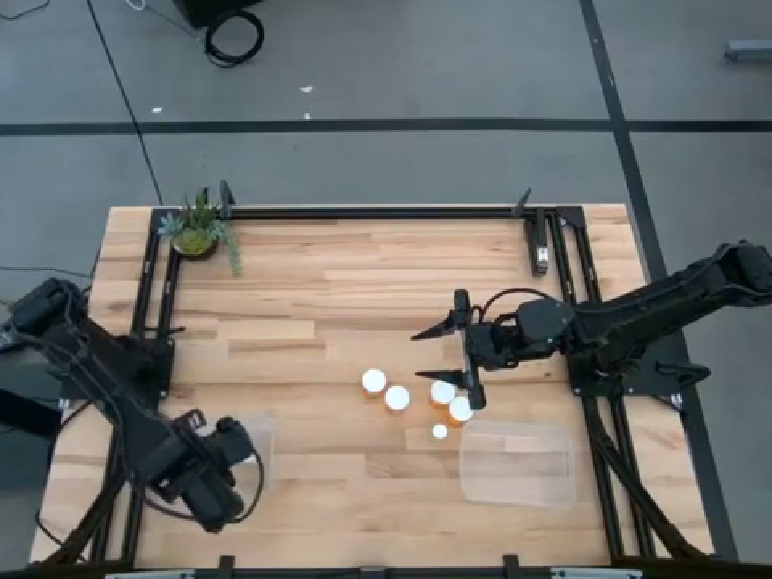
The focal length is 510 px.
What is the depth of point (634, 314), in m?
0.728
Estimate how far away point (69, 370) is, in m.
0.616
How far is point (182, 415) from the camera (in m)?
0.818
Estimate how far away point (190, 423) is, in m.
0.812
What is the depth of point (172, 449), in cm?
62.6
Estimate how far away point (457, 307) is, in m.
0.784
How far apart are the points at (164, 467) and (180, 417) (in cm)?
20.0
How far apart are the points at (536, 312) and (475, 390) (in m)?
0.144
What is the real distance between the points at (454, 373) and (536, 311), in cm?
15.5
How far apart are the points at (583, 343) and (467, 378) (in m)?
0.175
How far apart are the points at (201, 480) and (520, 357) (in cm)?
48.0
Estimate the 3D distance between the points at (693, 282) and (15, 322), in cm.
90.4
